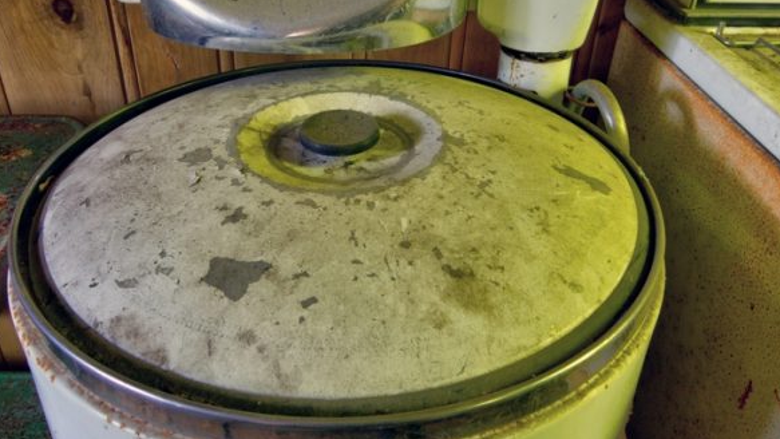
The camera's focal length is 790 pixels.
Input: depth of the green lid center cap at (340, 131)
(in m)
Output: about 0.784m
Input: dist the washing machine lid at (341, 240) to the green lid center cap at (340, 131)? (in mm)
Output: about 162mm
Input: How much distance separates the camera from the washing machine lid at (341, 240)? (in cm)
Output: about 65.3cm
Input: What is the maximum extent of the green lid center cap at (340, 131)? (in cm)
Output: about 7.9cm
